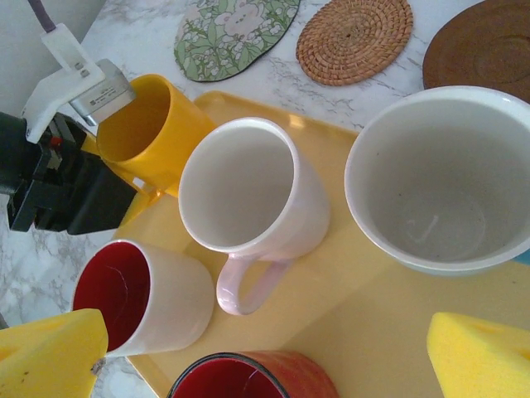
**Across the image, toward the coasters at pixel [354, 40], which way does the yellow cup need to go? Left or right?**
right

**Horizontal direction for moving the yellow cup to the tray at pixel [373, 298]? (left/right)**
right

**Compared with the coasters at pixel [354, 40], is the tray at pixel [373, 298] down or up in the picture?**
down

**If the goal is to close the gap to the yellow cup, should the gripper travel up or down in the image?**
up

